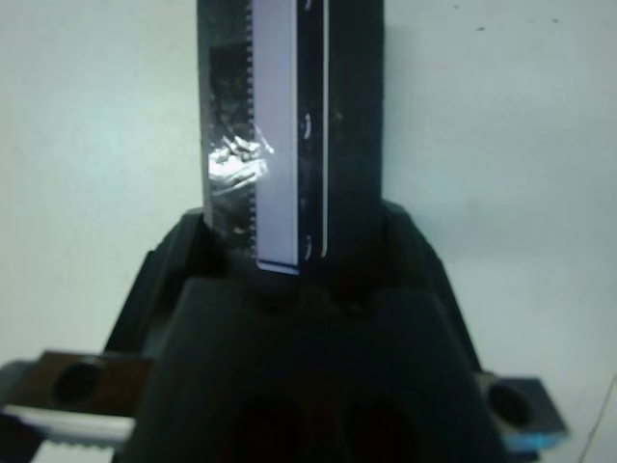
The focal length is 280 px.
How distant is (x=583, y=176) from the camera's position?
13.0cm

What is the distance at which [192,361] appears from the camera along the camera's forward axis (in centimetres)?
4.5

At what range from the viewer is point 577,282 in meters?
0.14

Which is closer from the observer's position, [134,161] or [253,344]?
[253,344]

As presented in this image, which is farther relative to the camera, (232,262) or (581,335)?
(581,335)

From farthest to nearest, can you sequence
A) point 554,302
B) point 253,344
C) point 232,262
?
point 554,302
point 232,262
point 253,344

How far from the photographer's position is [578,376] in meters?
0.15

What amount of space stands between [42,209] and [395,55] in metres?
0.17

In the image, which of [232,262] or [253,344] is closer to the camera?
[253,344]

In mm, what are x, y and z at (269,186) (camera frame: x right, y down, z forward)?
(-7, -15, 93)

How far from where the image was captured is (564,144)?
0.13m

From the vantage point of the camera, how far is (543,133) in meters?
0.13

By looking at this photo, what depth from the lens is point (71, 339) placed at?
0.445ft

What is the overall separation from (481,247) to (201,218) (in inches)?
5.01

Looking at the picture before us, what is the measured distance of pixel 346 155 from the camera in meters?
0.09

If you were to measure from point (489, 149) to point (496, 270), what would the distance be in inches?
2.25

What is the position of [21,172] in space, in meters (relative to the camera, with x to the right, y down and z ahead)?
(-0.119, -0.027, 0.123)

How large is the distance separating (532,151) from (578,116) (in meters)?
0.03

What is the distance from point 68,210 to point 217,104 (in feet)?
0.28

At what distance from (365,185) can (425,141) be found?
0.06 m

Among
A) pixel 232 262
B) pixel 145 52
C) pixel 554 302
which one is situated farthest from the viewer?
pixel 554 302

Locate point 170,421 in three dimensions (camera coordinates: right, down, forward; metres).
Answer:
(-0.016, 0.025, 0.038)

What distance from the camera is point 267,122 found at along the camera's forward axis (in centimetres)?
9.2
